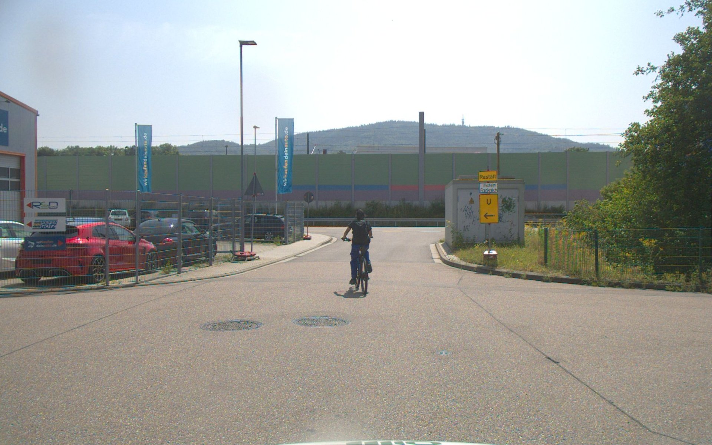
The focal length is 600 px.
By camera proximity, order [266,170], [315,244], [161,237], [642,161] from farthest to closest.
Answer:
[266,170]
[315,244]
[642,161]
[161,237]

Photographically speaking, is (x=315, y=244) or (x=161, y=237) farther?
(x=315, y=244)

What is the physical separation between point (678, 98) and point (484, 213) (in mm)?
6470

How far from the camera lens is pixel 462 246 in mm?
24817

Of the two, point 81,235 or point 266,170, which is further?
point 266,170

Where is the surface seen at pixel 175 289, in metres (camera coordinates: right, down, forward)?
(-3.92, 1.42, 12.65)

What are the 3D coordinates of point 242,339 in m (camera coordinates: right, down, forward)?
(-1.46, 1.41, 7.34)

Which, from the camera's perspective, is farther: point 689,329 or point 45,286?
point 45,286

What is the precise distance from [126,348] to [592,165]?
2274 inches

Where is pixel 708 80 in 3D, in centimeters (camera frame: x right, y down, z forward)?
(1018, -387, 1758)

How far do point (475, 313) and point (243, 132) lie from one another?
14.6 m

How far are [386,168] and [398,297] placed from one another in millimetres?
50136

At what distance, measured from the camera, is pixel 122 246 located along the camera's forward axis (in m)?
13.8

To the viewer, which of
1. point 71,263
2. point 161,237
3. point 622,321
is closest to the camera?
point 622,321

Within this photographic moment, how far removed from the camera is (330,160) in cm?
6148

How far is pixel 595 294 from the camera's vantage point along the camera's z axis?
12225 mm

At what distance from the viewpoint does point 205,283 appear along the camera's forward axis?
13913 mm

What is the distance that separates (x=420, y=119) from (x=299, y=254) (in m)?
37.6

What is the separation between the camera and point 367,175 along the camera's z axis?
200ft

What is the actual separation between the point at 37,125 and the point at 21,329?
3593 centimetres

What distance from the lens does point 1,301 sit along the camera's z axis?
36.9 feet

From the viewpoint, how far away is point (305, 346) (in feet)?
22.9

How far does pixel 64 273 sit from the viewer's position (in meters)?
13.4
